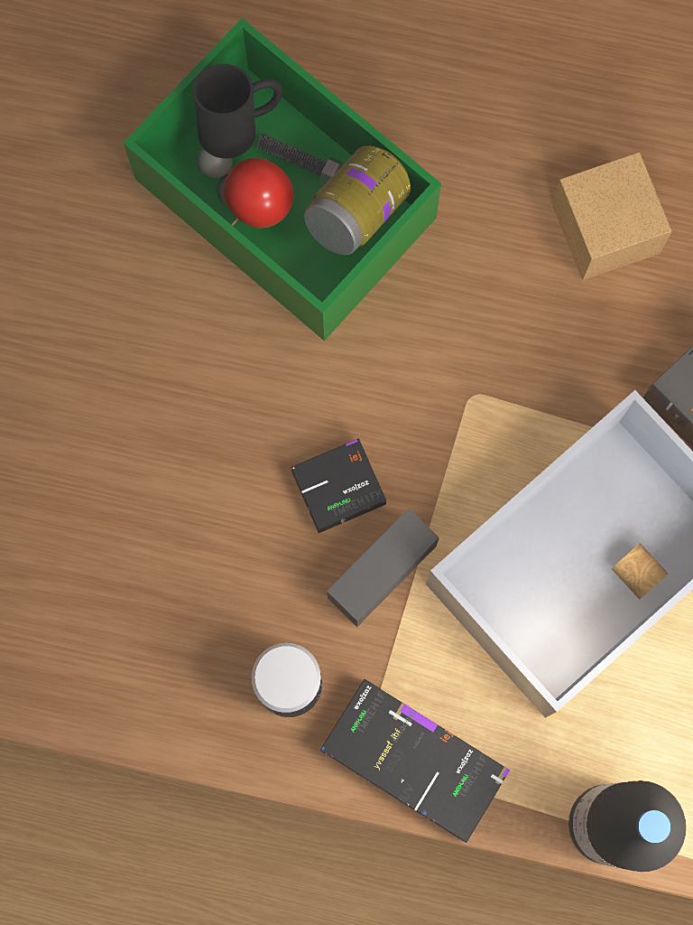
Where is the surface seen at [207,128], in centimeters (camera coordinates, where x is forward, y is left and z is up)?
(202.9, 15.6, 37.4)

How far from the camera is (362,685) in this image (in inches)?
78.45

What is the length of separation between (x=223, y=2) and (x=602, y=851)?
1.100 metres

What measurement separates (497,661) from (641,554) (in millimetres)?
200

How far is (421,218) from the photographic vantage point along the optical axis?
81.39 inches

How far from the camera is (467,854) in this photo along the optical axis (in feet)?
9.426

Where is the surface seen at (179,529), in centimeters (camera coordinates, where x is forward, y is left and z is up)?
(206.8, 19.1, -7.7)

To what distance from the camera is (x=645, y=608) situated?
2045 mm

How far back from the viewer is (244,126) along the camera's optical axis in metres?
2.035

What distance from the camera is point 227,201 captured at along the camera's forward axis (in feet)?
6.725

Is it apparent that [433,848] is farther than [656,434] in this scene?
Yes

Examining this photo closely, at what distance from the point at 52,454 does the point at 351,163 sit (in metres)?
0.478

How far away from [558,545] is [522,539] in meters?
0.040

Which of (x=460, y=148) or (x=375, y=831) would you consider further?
(x=375, y=831)

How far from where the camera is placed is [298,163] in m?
2.129

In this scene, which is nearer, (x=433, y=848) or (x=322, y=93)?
(x=322, y=93)

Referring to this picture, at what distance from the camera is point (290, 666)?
192.8 cm
